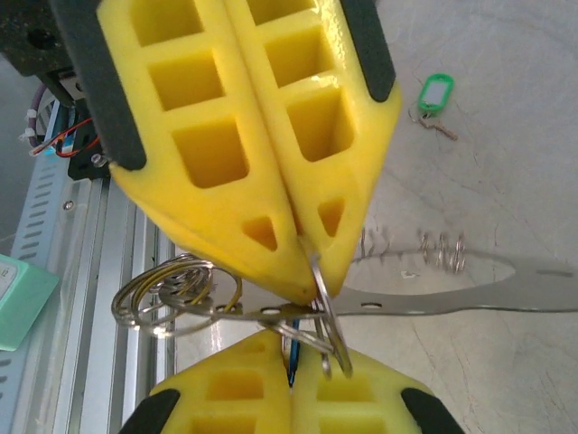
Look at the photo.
### A person faces the camera. To push the tiny blue-headed key near (292, 371) toward the tiny mint-green-headed key near (435, 92), which way should they slide it, their left or right?
left

### If depth is the z coordinate along the optical axis, pointing away from the lens, is the depth of the tiny mint-green-headed key near (435, 92) lower than that of the tiny blue-headed key near (292, 371)?
no

### Ranked by vertical place in the image, with rank 1 nearest the top edge, which of the tiny blue-headed key near (292, 371) or the tiny mint-green-headed key near (435, 92) has the higher-numbered rank?
the tiny blue-headed key

### Suppose the rail near (100, 235) and the tiny blue-headed key near (292, 371) were aligned directly in front of the lens, one behind the other. Which would be hidden, the tiny blue-headed key near (292, 371) or the rail near (100, 235)?
the rail

